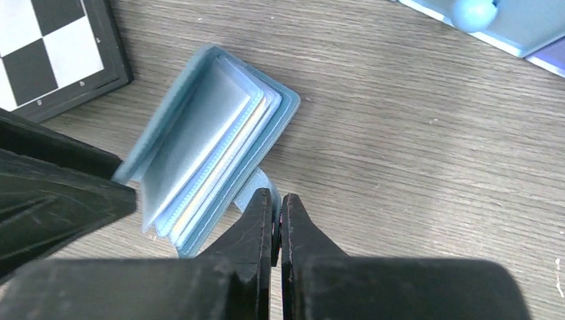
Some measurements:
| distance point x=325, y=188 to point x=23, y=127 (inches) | 6 |
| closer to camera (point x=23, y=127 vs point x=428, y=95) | point x=23, y=127 |
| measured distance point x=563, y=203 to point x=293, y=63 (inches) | 7 |
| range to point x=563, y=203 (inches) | 7 |
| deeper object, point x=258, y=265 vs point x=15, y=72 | point x=15, y=72 |
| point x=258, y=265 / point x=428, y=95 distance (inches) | 6 |
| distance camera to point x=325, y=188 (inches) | 8 |
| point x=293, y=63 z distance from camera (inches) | 8 |
